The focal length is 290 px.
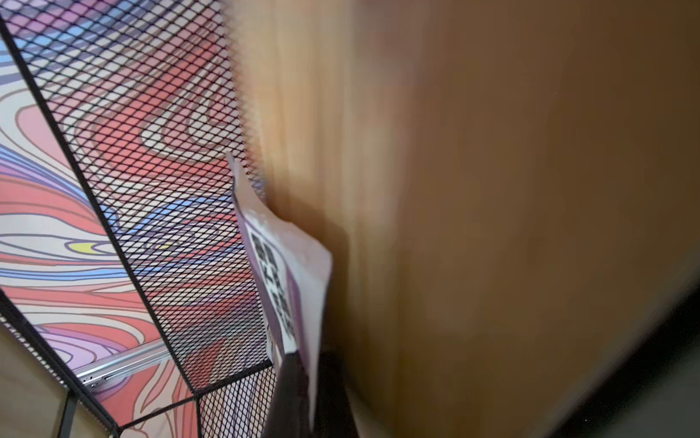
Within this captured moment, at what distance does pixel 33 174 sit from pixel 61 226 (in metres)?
0.082

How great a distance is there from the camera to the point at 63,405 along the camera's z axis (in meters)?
0.170

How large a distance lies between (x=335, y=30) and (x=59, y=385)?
25.8 cm

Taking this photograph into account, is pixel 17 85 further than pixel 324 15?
Yes

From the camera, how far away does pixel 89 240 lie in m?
0.379

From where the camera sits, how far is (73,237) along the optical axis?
365 mm

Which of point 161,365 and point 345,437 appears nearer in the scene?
point 345,437

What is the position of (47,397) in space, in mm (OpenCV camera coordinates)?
(-185, 102, 159)

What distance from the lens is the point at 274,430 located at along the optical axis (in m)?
0.065

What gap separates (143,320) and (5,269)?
0.240 metres

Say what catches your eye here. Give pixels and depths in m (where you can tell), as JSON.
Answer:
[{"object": "purple pouch", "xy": [287, 269], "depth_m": 0.088}, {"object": "shelf", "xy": [497, 171]}, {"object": "mesh wall", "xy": [141, 126]}]

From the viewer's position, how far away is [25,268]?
35.9 centimetres

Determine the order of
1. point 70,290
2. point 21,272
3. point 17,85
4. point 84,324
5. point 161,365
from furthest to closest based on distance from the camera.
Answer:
point 161,365, point 84,324, point 70,290, point 21,272, point 17,85

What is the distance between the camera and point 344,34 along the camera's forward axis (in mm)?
50

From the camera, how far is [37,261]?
0.362 m

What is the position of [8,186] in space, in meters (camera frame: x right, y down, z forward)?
(-0.397, -0.035, 0.288)

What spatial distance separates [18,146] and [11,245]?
0.496 feet

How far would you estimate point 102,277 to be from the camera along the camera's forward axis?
43.1 cm
